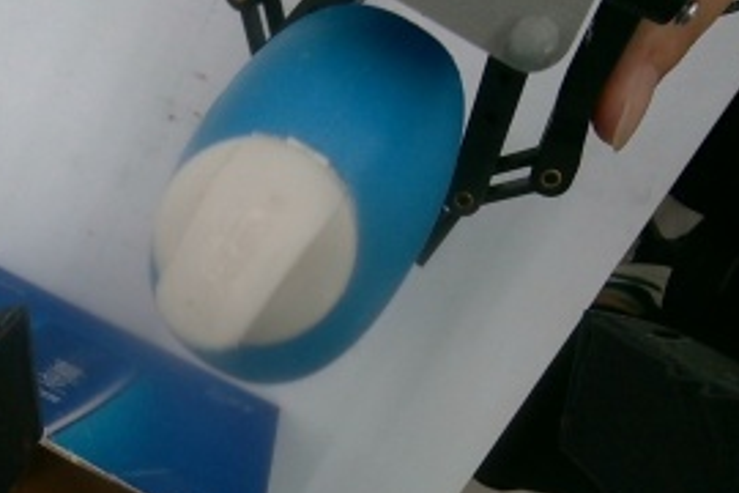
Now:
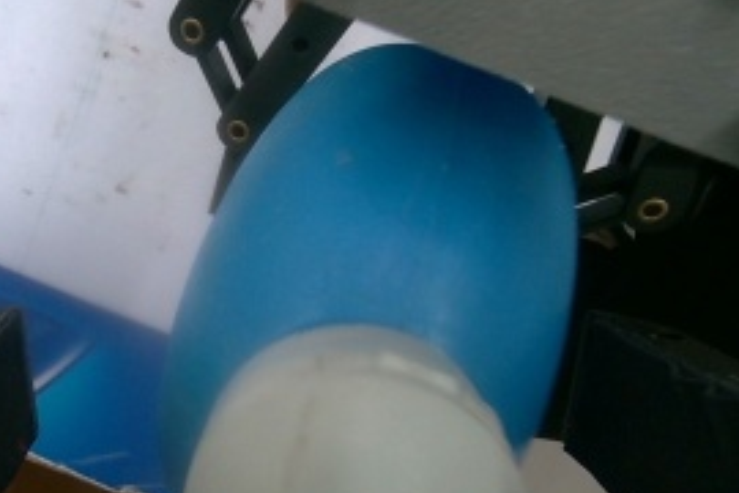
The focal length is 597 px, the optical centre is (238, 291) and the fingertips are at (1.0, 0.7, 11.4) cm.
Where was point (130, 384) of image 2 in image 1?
[169, 412]
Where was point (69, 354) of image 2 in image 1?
[119, 381]
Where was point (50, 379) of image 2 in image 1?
[102, 401]
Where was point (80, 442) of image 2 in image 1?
[127, 457]
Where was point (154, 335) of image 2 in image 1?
[193, 369]
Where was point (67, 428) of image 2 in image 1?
[116, 445]
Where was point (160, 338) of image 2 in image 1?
[199, 374]
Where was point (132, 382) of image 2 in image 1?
[171, 410]
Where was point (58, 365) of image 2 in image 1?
[110, 389]
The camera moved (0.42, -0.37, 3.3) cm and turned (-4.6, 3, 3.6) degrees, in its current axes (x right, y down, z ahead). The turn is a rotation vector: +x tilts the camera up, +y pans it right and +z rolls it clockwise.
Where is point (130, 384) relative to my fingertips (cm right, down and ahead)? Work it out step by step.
In image 1: (169, 412)
Lens distortion: small, but the shift is too small to rely on once the turn is undone
Estimated depth ≈ 30.4 cm
Right of the camera = (x - centre x) × depth / focal length = (130 - 238) × 30.4 / 597 = -5.5 cm
Down from the camera = (y - centre y) × depth / focal length = (384 - 291) × 30.4 / 597 = 4.7 cm
Offset = (right, down, depth) - fingertips = (-5.5, 4.7, 30.4) - (1.0, 0.7, 11.4) = (-6.5, 4.0, 19.0) cm
Between the fingers? no
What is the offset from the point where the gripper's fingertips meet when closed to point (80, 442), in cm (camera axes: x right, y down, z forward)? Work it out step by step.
In image 1: (127, 457)
Lens distortion: small
Corrected for the turn = (127, 457) rotated by (4.6, -3, -3.6) degrees = (106, 415)
Disparity in y = 415 - 442 = -27 px
Pixels from centre = 415 - 291 = 124 px
Depth = (focal length × move down - pixels from centre × move ahead) / disparity = (597 × (-0.37) - 124 × 3.3) / (-27) = (-220.89 - 409.2) / (-27) = -630.09 / (-27) = 23.3 cm
Right of the camera = (x - centre x) × depth / focal length = (80 - 238) × 23.3 / 597 = -6.2 cm
Down from the camera = (y - centre y) × depth / focal length = (442 - 291) × 23.3 / 597 = 5.9 cm
Offset = (right, down, depth) - fingertips = (-6.2, 5.9, 23.3) - (1.0, 0.7, 11.4) = (-7.2, 5.2, 11.9) cm
Between the fingers? no
